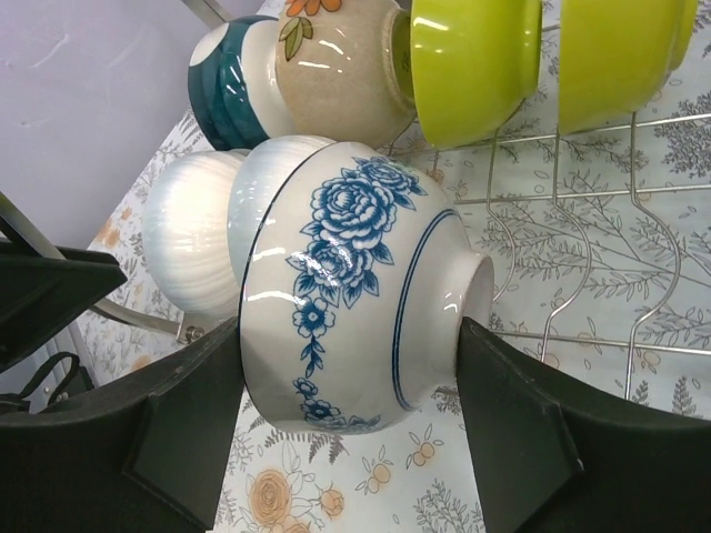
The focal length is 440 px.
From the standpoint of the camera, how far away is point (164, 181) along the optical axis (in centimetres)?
26.7

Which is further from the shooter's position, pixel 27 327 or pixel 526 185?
pixel 526 185

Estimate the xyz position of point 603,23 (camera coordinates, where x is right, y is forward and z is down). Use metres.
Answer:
(0.104, 0.181, -0.104)

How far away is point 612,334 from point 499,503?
0.613 feet

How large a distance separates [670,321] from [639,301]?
0.059 feet

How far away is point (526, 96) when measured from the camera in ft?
0.831

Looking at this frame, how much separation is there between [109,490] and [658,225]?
0.294 m

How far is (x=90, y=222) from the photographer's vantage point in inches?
25.09

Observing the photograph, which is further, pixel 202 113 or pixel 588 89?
pixel 202 113

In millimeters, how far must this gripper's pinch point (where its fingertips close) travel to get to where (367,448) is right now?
187

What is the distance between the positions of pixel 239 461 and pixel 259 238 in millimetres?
290

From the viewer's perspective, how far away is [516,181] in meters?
0.311

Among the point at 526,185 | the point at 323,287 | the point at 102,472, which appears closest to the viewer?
the point at 102,472

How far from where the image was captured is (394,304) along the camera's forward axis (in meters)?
0.123

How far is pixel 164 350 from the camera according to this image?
45.2cm

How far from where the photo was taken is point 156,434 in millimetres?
80

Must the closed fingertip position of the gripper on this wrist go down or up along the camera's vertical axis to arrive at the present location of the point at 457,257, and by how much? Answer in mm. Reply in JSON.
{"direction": "up", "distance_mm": 24}

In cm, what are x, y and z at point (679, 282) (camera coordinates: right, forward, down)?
(18.1, 24.2, 0.6)

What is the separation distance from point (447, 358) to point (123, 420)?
9.3 cm

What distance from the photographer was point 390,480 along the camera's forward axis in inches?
11.36

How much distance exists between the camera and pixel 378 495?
0.950ft

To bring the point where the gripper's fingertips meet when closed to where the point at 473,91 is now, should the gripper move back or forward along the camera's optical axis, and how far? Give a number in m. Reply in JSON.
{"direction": "forward", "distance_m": 0.083}

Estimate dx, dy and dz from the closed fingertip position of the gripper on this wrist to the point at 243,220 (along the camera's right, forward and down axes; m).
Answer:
(-0.054, 0.068, -0.044)

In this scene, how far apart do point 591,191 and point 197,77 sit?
0.280 metres

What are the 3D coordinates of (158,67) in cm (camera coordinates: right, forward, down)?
(-26.7, 58.4, -27.6)

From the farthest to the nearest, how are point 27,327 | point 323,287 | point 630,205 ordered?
point 630,205, point 27,327, point 323,287

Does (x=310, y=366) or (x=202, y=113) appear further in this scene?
(x=202, y=113)
